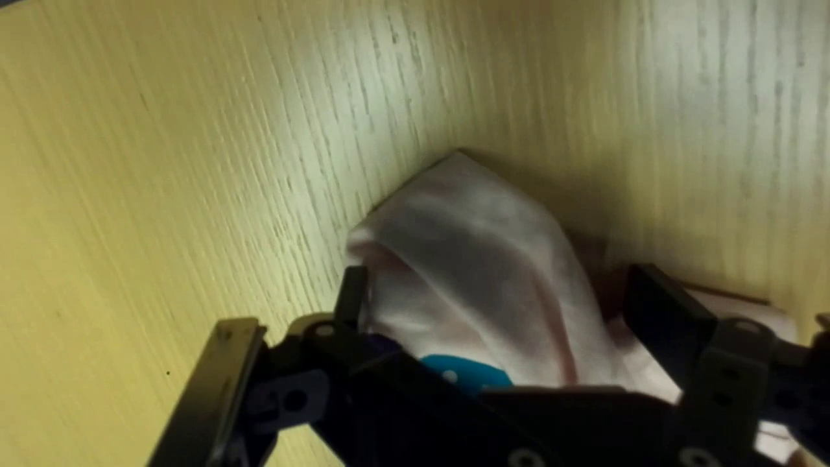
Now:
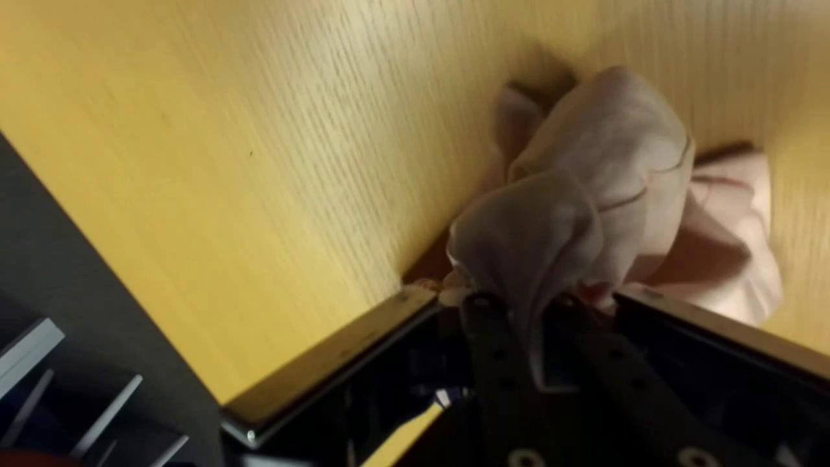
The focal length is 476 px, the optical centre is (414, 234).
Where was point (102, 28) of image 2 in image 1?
out of view
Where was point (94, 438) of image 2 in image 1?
out of view
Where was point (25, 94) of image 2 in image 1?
out of view
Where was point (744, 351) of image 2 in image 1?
on the gripper
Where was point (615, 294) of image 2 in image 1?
on the gripper
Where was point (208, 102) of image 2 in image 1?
[114, 311]
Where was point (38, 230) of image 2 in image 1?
out of view
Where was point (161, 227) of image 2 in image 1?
[39, 438]
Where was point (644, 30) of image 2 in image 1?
hidden
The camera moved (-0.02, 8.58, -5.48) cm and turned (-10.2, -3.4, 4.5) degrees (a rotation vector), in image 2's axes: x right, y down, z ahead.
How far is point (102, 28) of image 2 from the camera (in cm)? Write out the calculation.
In image 1: out of view, so can't triangulate
Estimated depth ≈ 27.7 cm
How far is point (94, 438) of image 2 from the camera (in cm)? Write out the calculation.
In image 1: out of view, so can't triangulate
Estimated depth ≈ 173.0 cm
